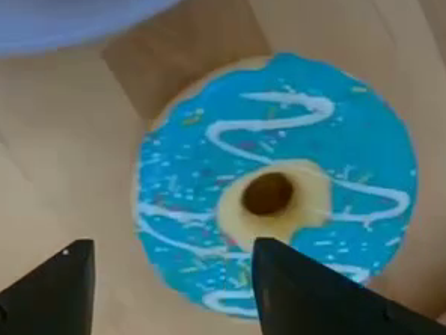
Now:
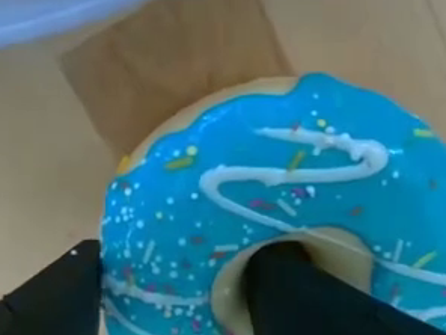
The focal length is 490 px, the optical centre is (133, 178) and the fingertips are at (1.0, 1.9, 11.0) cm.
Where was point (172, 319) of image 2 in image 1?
[190, 229]
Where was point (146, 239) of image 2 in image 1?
[171, 173]
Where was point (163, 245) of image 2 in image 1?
[182, 177]
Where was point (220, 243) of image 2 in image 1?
[221, 174]
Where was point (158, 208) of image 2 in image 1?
[178, 152]
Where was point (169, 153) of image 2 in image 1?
[184, 114]
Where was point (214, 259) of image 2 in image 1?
[217, 185]
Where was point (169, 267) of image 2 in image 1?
[187, 193]
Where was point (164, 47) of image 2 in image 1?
[180, 40]
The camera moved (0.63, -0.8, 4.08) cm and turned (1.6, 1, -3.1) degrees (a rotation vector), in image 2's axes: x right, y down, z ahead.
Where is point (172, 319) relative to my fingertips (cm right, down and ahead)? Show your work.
In image 1: (190, 229)
Lens distortion: small
With the camera's turn undone = (190, 229) rotated by (-1.6, -1, 3.1) degrees = (178, 246)
Disparity in y = 246 - 319 = -73 px
Pixels from centre = 246 - 178 = 68 px
Depth = (focal length * move down - pixels from centre * move ahead) / disparity = (490 * (-0.8) - 68 * 4.08) / (-73) = (-392 - 277.44) / (-73) = -669.44 / (-73) = 9.2 cm
Right of the camera = (x - centre x) * depth / focal length = (172 - 133) * 9.2 / 490 = 0.7 cm
Down from the camera = (y - centre y) * depth / focal length = (319 - 178) * 9.2 / 490 = 2.6 cm
Offset = (right, down, depth) - fingertips = (0.7, 2.6, 9.2) - (1.0, 1.9, 11.0) = (-0.3, 0.7, -1.8) cm
Would the fingertips close on that exact spot? yes
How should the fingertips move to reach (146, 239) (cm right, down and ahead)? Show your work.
In image 1: (171, 173)
Lens distortion: small
With the camera's turn undone = (171, 173) rotated by (-1.6, -1, 3.1) degrees = (162, 189)
Disparity in y = 189 - 239 = -50 px
Pixels from centre = 189 - 178 = 11 px
Depth = (focal length * move down - pixels from centre * move ahead) / disparity = (490 * (-0.8) - 11 * 4.08) / (-50) = (-392 - 44.88) / (-50) = -436.88 / (-50) = 8.7 cm
Right of the camera = (x - centre x) * depth / focal length = (146 - 133) * 8.7 / 490 = 0.2 cm
Down from the camera = (y - centre y) * depth / focal length = (239 - 178) * 8.7 / 490 = 1.1 cm
Offset = (right, down, depth) - fingertips = (0.2, 1.1, 8.7) - (1.0, 1.9, 11.0) = (-0.8, -0.8, -2.3) cm
Would the fingertips close on that exact spot? maybe
